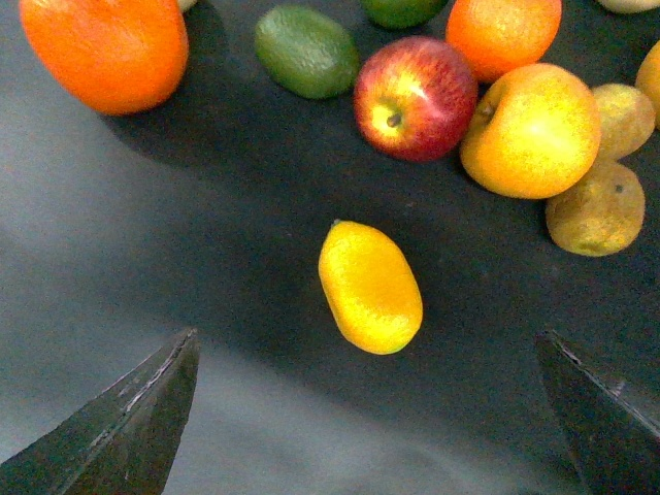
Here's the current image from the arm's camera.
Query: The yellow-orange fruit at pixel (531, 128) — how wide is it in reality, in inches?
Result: The yellow-orange fruit at pixel (531, 128) has a width of 2.9 inches.
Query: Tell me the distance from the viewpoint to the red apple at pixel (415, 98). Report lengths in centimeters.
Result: The camera sees the red apple at pixel (415, 98) at a depth of 24.0 centimeters.
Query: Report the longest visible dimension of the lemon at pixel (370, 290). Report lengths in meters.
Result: The span of the lemon at pixel (370, 290) along its longest direction is 0.079 meters.
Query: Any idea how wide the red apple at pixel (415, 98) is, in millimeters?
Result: Side to side, the width of the red apple at pixel (415, 98) is about 73 millimeters.
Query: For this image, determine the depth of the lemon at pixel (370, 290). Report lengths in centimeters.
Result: The lemon at pixel (370, 290) lies at roughly 21.4 centimeters from the camera.
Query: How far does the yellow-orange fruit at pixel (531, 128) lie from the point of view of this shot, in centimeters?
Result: The distance between the lens and the yellow-orange fruit at pixel (531, 128) is 22.9 centimeters.
